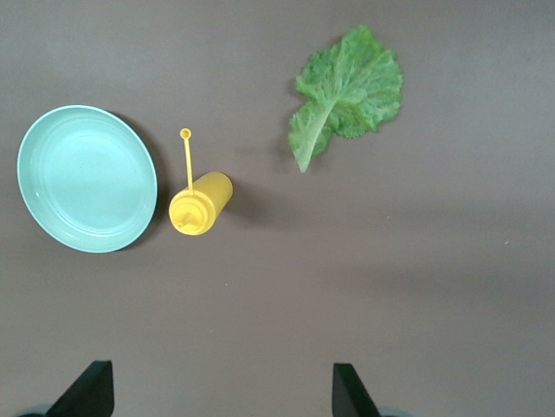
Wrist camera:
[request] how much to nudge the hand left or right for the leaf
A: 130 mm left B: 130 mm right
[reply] B
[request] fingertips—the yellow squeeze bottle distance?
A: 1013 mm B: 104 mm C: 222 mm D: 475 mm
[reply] C
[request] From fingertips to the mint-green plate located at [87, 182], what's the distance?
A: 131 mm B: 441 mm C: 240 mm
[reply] B
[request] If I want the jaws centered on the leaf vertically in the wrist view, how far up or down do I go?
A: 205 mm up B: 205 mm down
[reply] A
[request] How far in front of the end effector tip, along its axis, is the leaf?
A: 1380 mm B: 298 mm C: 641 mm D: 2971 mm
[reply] B
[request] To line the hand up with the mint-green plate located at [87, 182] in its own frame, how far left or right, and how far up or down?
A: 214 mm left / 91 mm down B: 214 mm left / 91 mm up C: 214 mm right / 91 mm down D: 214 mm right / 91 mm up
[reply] B
